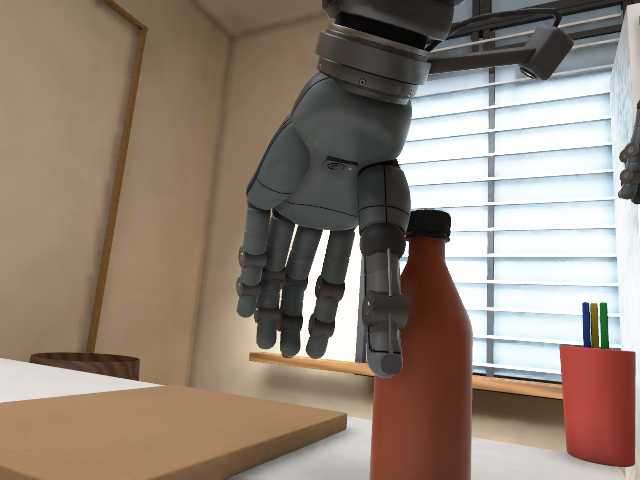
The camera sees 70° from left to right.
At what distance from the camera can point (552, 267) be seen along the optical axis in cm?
183.2

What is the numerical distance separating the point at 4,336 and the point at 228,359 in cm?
107.7

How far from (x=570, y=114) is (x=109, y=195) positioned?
205.4 cm

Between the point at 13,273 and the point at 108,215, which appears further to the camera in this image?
the point at 108,215

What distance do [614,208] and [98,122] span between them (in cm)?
220.2

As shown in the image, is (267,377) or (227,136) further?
(227,136)

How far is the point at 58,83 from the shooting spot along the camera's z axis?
75.47 inches

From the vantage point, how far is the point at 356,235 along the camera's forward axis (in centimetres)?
231.5

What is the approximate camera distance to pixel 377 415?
0.912 ft

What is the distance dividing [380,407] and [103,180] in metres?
2.13

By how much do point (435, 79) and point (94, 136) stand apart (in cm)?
160.6

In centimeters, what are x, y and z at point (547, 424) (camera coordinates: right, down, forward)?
(88.6, 71.9, 179.4)

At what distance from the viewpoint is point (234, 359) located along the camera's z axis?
248.2 centimetres

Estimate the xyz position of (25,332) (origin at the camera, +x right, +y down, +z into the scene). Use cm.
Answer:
(-113.9, 35.8, 178.1)

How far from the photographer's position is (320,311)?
0.35 metres

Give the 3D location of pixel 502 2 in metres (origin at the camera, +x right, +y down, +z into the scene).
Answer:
(0.855, -1.112, 2.156)

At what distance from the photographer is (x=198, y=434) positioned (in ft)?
1.22

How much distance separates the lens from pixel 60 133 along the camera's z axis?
6.305 ft

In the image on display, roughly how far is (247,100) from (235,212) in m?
0.71

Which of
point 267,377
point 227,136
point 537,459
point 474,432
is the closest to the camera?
point 537,459

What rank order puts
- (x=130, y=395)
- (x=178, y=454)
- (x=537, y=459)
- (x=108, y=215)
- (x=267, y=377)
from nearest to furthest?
1. (x=178, y=454)
2. (x=537, y=459)
3. (x=130, y=395)
4. (x=108, y=215)
5. (x=267, y=377)

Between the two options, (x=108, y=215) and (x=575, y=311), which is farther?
(x=108, y=215)

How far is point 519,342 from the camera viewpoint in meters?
1.83
